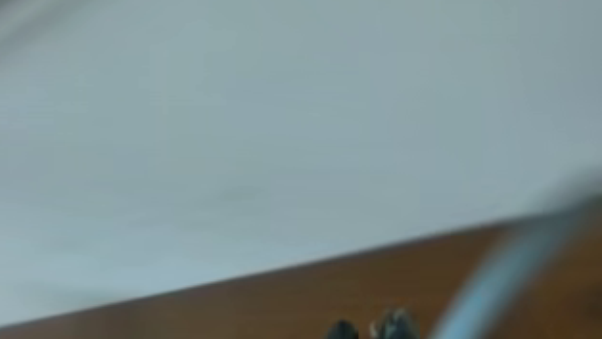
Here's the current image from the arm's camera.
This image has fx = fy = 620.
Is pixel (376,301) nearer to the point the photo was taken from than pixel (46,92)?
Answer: No
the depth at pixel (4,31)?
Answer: 41.7 centimetres
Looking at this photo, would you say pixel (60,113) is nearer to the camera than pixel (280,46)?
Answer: No
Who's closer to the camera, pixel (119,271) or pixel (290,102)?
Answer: Pixel (290,102)
